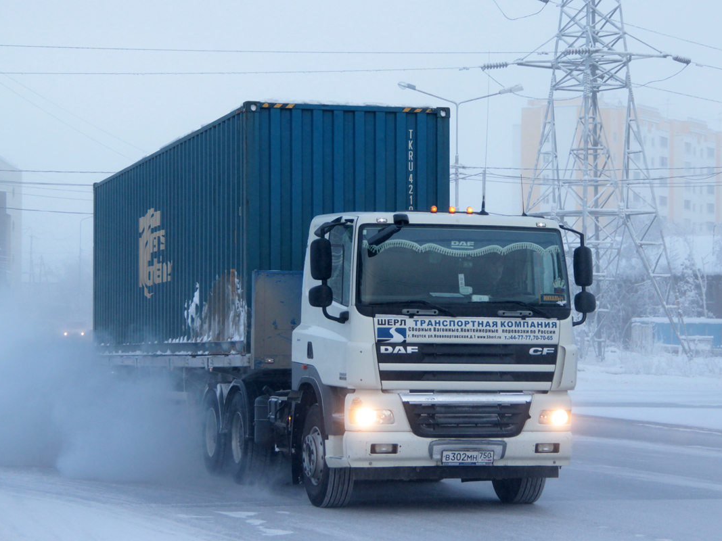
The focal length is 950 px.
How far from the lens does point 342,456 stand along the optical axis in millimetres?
7695

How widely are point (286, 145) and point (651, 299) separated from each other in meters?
56.3

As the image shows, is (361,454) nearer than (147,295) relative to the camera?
Yes

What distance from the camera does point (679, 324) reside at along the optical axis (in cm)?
4974

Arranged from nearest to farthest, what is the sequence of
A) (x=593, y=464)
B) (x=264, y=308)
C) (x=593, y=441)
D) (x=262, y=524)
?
(x=262, y=524) < (x=264, y=308) < (x=593, y=464) < (x=593, y=441)

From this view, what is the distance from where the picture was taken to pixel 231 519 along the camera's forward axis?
305 inches

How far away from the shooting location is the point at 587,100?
123 feet

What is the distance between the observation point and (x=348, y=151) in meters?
10.3

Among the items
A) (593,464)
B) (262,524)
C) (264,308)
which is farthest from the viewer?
(593,464)

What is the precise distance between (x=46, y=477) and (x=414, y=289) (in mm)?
5330

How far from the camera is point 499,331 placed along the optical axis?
7716mm

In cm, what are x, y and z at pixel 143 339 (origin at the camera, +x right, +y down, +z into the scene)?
(-312, 99, 1361)

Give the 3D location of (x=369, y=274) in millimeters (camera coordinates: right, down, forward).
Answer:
(66, 36, 7730)

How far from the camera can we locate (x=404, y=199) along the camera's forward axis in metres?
10.4

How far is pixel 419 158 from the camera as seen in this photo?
1047cm

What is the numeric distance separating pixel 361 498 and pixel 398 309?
2399 mm

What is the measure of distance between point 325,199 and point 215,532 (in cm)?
418

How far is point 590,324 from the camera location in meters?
41.2

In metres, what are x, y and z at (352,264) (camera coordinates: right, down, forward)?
(-0.07, -0.05, 7.80)

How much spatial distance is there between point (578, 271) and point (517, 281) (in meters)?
0.69

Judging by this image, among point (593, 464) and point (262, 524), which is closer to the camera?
point (262, 524)

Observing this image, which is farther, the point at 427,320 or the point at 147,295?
the point at 147,295

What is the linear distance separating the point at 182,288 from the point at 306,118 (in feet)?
10.1
